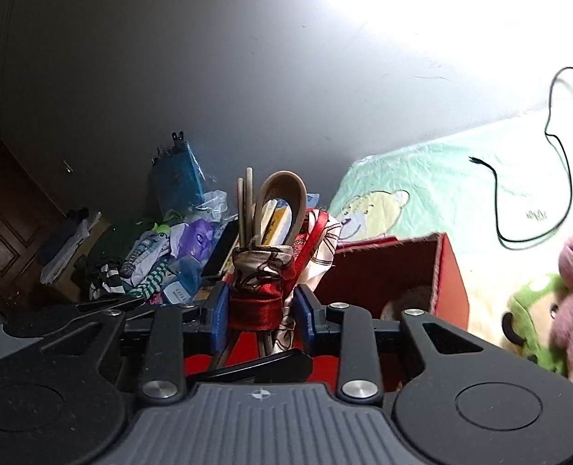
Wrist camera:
the red ribbon wrap near 255,311 camera depth: 5 inches.
depth excess of the open red box near 450,277 over the surface at 351,356: 8 inches.
the surface at 47,5 camera distance: 29 inches.
closer: the surface at 161,396 or the surface at 402,169: The surface at 161,396.
the surface at 339,102 z distance from camera: 27 inches.
